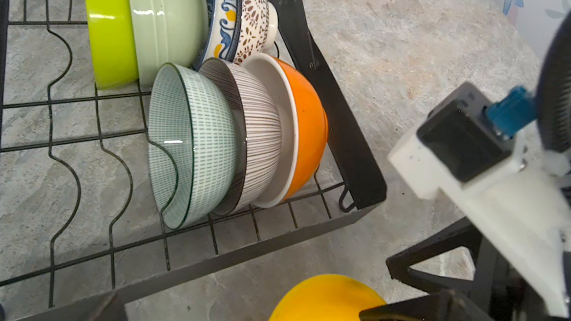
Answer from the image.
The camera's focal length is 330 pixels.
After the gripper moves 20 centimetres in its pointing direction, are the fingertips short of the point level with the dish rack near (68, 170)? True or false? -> false
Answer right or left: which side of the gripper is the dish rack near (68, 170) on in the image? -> left
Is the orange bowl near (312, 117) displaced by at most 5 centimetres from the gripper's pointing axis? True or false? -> true
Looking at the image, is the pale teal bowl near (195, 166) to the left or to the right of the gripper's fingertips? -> left
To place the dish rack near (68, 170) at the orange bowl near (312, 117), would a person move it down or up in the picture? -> up
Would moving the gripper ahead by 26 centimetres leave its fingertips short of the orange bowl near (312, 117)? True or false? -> false
